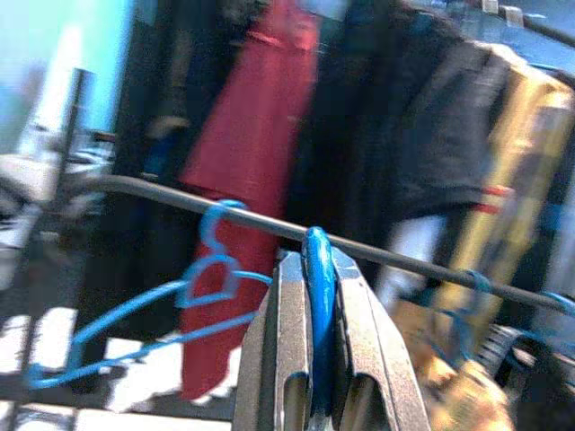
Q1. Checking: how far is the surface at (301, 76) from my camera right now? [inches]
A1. 24.3 in

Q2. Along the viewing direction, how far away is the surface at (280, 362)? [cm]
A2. 6.8 cm

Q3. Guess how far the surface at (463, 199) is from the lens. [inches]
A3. 20.5 in

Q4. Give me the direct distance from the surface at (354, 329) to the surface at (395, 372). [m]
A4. 0.011 m

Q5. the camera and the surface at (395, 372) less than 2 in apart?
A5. no

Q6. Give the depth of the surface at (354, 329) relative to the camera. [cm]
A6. 7.5 cm

